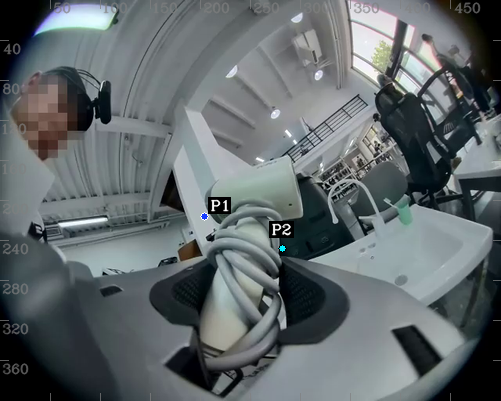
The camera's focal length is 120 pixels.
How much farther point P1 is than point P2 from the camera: 0.81 m.
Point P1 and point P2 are 1.23 m apart.
